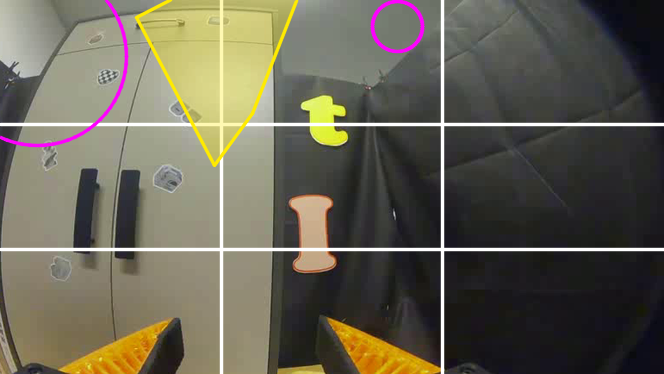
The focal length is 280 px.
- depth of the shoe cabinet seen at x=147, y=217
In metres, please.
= 0.345
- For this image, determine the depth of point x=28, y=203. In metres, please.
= 0.257
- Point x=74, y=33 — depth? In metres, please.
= 0.343
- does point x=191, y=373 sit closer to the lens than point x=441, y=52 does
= Yep.
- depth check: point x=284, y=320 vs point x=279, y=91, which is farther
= point x=284, y=320
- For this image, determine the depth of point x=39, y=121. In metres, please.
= 0.288
